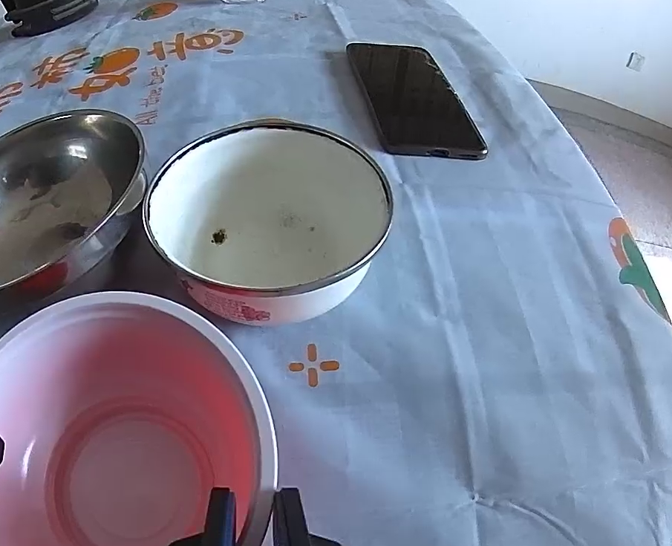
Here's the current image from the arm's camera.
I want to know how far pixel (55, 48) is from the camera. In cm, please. Depth: 42.5 cm.
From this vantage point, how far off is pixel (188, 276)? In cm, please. 16.9 cm, roughly.
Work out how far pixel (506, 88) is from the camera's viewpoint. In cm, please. It's roughly 37.9 cm from the lens.
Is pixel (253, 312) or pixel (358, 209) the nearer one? Pixel (253, 312) is nearer.
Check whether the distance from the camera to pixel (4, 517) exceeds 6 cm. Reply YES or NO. YES
